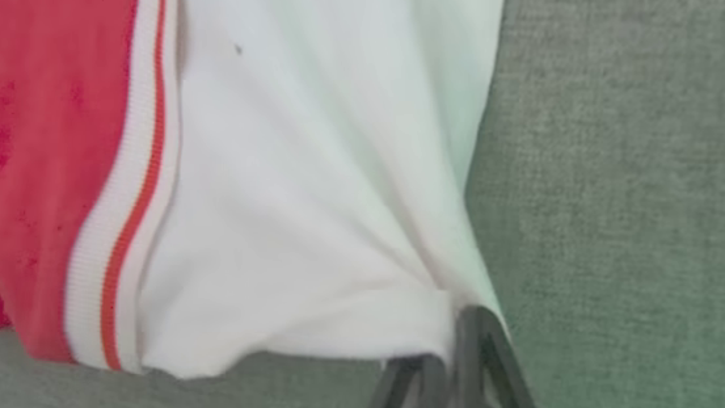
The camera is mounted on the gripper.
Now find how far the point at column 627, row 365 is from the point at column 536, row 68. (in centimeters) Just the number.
6.5
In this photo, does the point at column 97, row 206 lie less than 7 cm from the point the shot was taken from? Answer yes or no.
No
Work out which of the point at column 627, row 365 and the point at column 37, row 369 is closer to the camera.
point at column 627, row 365
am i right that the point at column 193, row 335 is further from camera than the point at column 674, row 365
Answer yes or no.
Yes
